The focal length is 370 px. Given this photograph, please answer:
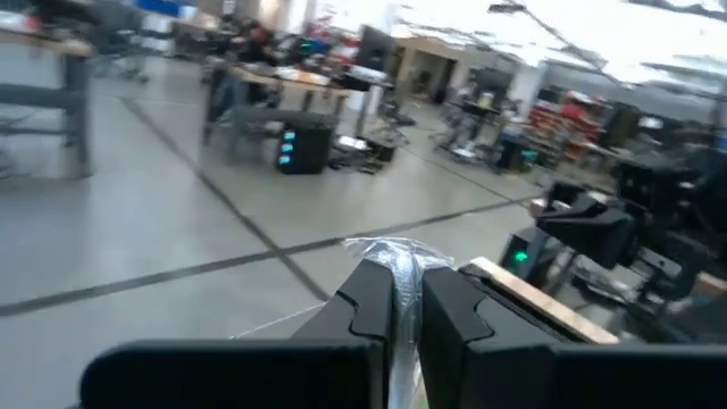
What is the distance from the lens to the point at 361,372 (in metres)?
0.035

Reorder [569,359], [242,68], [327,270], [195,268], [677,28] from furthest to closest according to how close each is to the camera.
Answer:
[677,28] > [242,68] > [327,270] > [195,268] > [569,359]

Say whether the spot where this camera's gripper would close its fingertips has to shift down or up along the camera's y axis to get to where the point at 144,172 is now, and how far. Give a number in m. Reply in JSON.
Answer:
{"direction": "up", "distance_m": 0.294}

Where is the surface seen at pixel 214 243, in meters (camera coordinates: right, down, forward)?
(-0.918, 0.220, 2.222)

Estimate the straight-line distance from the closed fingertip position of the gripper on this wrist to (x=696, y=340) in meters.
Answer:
0.636

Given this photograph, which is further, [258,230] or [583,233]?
[258,230]

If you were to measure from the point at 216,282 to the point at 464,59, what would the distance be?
5.223 metres

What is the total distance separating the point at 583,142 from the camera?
5254 mm

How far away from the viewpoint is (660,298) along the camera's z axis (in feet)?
1.115

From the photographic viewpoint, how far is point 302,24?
501.0 cm

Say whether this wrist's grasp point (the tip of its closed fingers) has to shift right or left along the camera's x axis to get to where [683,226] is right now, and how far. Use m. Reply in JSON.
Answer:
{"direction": "right", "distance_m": 0.316}

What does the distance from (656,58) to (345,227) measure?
187.80 inches

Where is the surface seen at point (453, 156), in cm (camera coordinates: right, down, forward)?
(144.2, -83.9, 603.7)

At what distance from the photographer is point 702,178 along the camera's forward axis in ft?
1.184

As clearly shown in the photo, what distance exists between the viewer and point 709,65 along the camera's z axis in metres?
4.515

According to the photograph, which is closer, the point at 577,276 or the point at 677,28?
the point at 577,276

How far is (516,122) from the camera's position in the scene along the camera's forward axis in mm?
5582

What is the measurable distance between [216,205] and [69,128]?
110.8cm

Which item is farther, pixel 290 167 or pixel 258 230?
pixel 290 167

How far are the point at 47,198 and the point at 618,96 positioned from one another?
20.389ft

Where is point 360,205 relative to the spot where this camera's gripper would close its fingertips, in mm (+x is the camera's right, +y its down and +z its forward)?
(-59, -41, 3358)

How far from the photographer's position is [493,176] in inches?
222.79

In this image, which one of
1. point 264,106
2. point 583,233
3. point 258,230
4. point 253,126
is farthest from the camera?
point 253,126

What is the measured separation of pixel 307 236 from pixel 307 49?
2301 mm

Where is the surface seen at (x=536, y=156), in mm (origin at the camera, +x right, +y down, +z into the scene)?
(2585, -774, 5543)

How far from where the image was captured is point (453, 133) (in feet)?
19.380

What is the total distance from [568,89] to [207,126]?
15.917 feet
